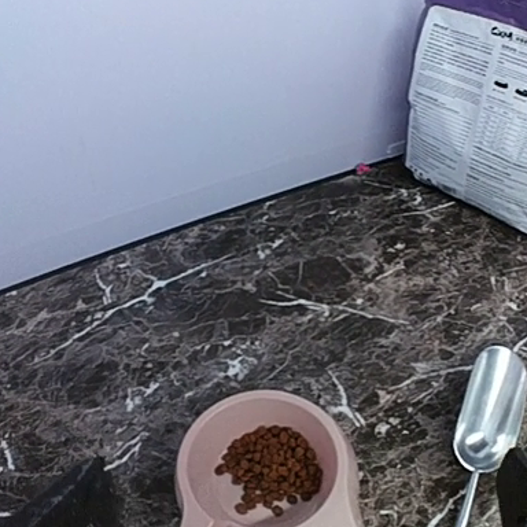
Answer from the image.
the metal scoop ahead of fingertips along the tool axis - 212 mm.
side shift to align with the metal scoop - 166 mm to the right.
